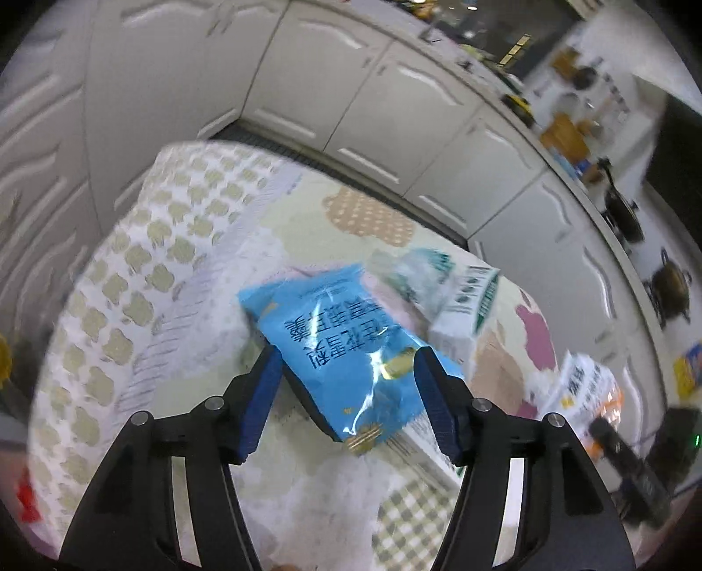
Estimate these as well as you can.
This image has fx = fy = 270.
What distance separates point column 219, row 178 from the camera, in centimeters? ~20.6 cm.
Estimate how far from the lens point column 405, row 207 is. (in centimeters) ~135.3 cm.
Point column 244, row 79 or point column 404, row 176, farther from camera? Point column 404, row 176.
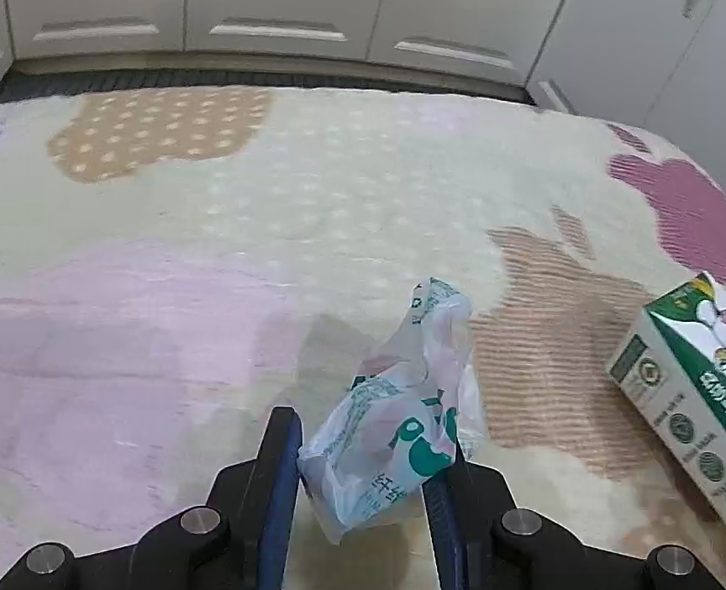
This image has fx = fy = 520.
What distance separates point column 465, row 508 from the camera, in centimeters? ~8.5 cm.
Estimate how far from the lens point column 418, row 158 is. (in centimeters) ~25.1 cm.
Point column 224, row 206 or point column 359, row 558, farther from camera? Point column 224, row 206.
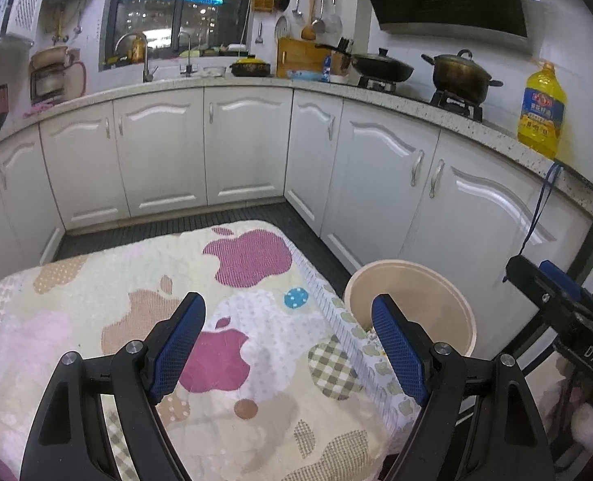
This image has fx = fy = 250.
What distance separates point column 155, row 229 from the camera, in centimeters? ~120.6 cm.
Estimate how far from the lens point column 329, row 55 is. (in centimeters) ~122.5 cm.
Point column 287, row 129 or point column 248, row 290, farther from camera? Point column 287, row 129.
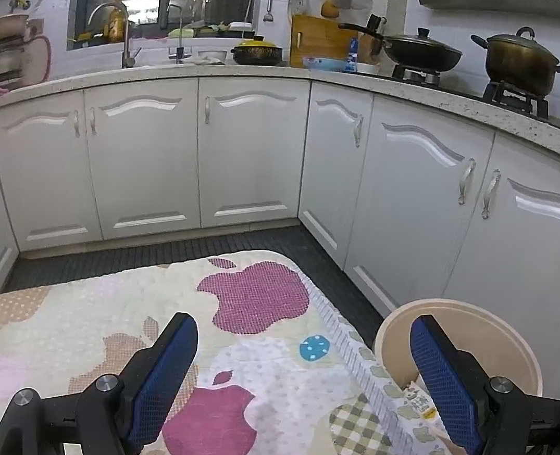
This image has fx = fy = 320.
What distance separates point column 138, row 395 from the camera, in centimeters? ~6.8 cm.
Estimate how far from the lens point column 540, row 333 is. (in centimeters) ~44.0 cm.
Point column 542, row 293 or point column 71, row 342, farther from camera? Point column 542, row 293.
